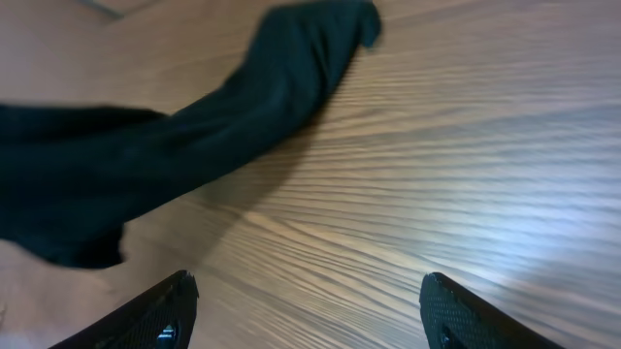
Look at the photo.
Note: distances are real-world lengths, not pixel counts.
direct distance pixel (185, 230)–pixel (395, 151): 28.8 centimeters
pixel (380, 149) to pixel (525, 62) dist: 12.4 centimeters
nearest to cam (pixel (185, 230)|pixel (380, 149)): pixel (380, 149)
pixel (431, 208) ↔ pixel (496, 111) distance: 8.7 centimeters
